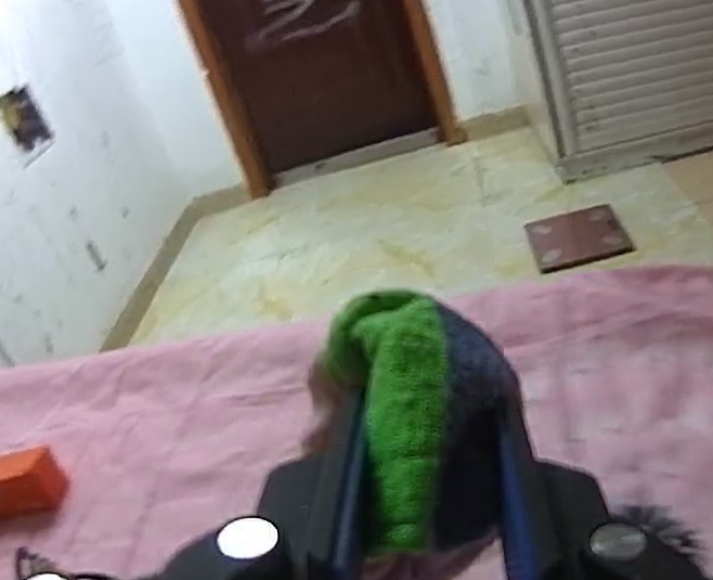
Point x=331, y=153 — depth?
Approximately 276 centimeters
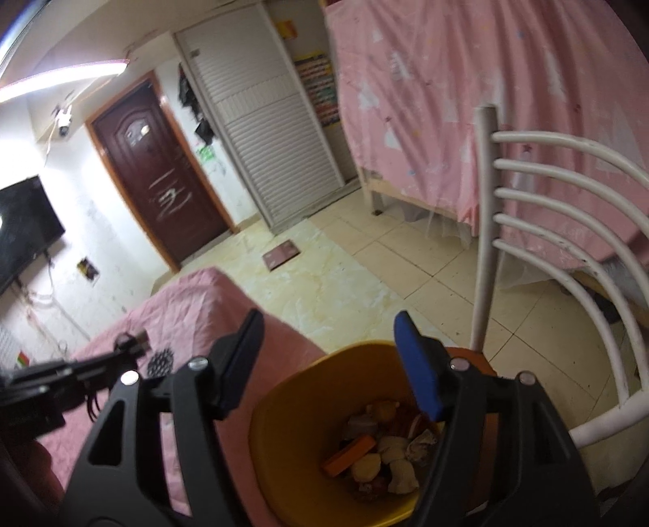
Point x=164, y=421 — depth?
Approximately 15 centimeters
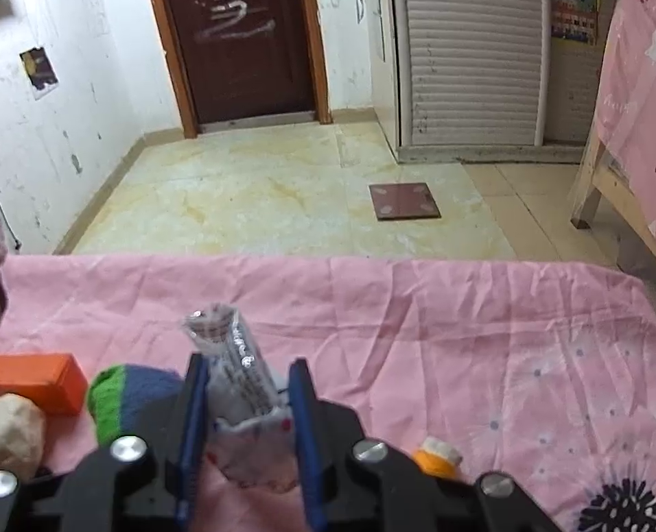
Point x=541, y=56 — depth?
Approximately 163 centimeters
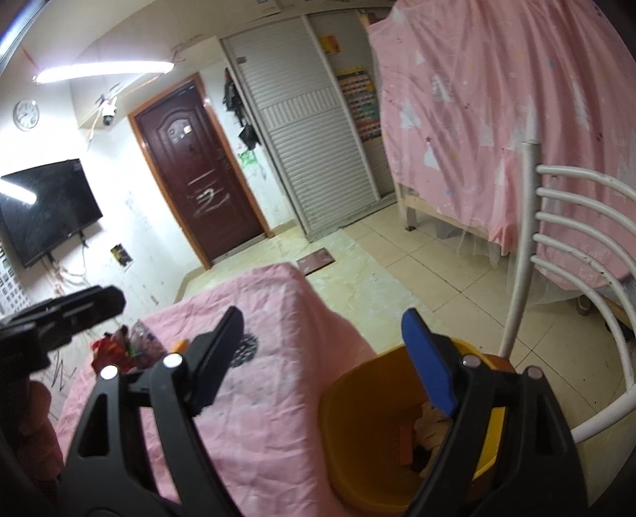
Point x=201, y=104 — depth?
Approximately 207 centimeters
